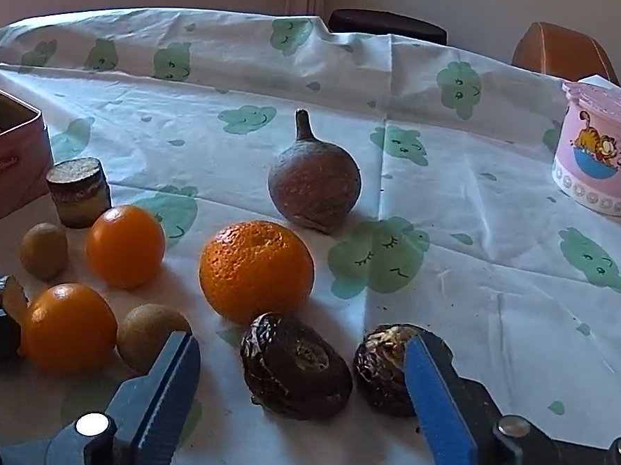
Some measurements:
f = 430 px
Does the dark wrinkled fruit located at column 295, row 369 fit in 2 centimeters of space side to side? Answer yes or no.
no
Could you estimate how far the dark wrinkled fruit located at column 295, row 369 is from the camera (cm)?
Around 13 centimeters.
